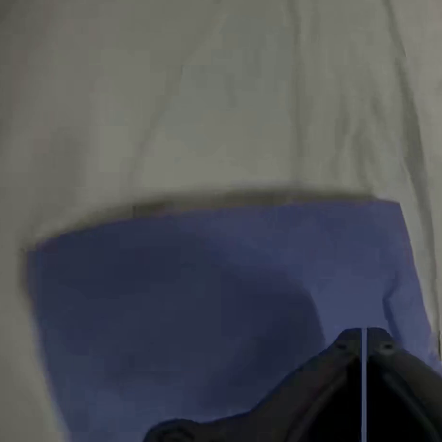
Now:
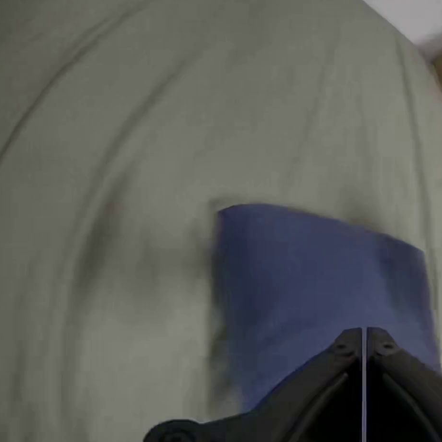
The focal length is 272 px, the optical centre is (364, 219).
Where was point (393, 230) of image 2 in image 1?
[349, 174]
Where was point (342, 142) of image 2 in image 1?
[247, 56]
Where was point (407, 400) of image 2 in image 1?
on the gripper
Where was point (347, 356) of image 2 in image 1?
on the gripper
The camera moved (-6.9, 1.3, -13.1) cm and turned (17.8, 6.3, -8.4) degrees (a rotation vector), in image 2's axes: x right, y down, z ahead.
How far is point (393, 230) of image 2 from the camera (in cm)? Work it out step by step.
Same point in image 1: (349, 174)
Lens distortion: small
With the camera's turn undone = (349, 174) rotated by (-17.8, -6.3, 8.4) degrees = (319, 255)
Shift in x = 319 - 393 = -74 px
Pixels from centre = 319 - 364 = -45 px
Depth = (focal length * move right - pixels from centre * move ahead) / shift = (272 * (-6.9) - (-45) * (-13.1)) / (-74) = (-1876.8 - 589.5) / (-74) = -2466.3 / (-74) = 33.3 cm
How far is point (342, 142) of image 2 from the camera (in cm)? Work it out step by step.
Same point in image 1: (247, 56)
Lens distortion: too large to triangulate
Estimated depth ≈ 32.7 cm
